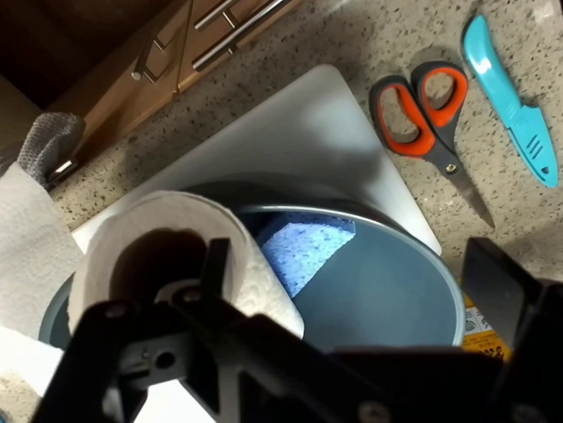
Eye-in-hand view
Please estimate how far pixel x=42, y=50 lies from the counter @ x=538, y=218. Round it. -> roughly 1.12m
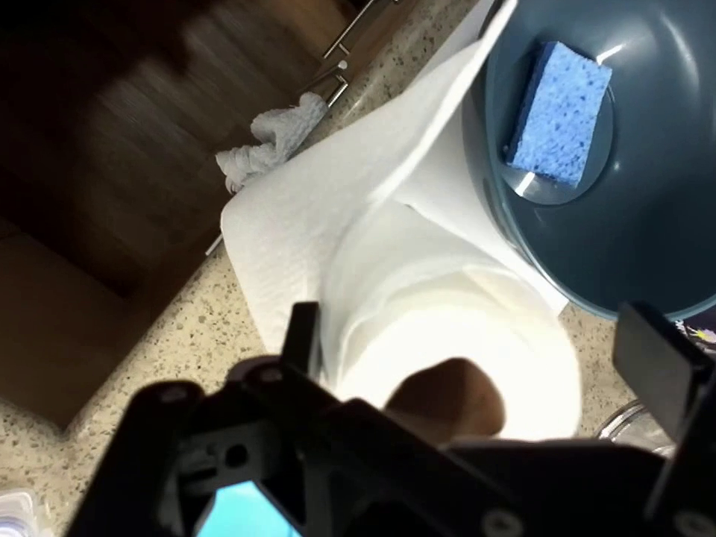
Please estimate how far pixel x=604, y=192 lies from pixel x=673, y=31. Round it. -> roughly 0.14m
